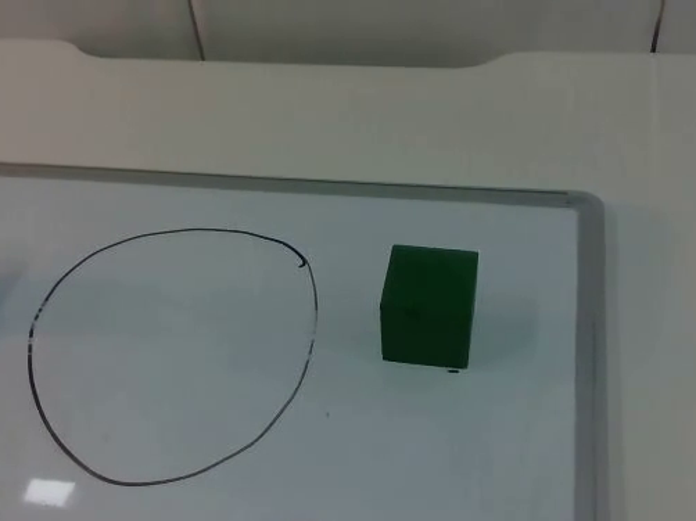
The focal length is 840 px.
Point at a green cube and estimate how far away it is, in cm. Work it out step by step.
Position in the image: (429, 308)
Edge pixels: (422, 365), (432, 249)
Apparent size = √((432 - 422)² + (365 - 249)²) = 116 px
Actual size ≈ 6.6 cm
Depth = focal length × actual size / apparent size = 840 × 6.6 / 116 = 47.8 cm
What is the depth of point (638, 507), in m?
0.42
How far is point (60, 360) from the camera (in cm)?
51.5
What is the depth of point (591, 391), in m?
0.47
